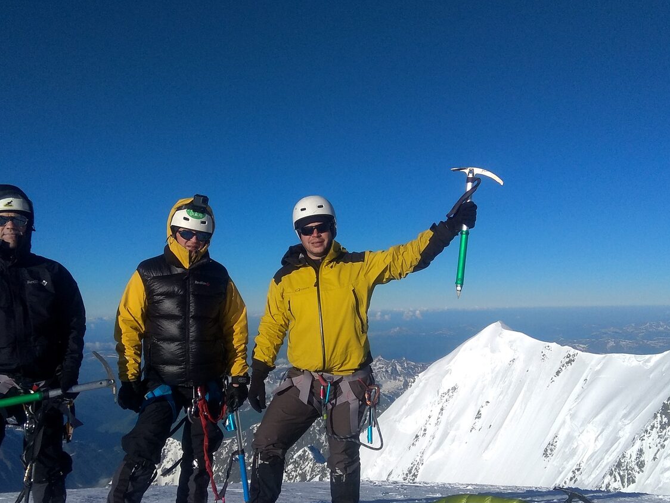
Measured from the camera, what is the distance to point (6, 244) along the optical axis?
16.1 feet

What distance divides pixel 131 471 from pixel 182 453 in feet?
2.20

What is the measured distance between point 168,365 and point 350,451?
2.25 metres

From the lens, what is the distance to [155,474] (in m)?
5.30

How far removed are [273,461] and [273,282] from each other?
206 cm

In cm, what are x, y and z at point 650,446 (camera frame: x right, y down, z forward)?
(3505, 2176, 5332)

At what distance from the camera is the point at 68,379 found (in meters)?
4.92

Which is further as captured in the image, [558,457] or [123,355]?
[558,457]

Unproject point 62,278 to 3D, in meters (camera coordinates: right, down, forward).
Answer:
(-2.90, 0.30, 5.25)

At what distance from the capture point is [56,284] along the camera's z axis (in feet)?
16.8

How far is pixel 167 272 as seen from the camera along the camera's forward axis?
5507mm

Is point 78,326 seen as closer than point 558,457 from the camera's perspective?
Yes

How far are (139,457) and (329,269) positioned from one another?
2.81 meters

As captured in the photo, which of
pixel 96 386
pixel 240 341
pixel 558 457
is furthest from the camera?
pixel 558 457

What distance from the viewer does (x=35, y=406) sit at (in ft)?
15.8

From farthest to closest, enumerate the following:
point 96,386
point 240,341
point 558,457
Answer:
point 558,457 → point 240,341 → point 96,386

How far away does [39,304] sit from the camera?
194 inches

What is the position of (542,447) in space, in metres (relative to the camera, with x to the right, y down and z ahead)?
(30.28, 28.79, 69.98)

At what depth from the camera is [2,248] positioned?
16.0 ft

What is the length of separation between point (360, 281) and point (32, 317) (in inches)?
134

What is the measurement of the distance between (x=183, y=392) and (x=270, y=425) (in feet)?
3.42

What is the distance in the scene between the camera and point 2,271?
4909 mm

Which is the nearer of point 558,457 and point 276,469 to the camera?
point 276,469
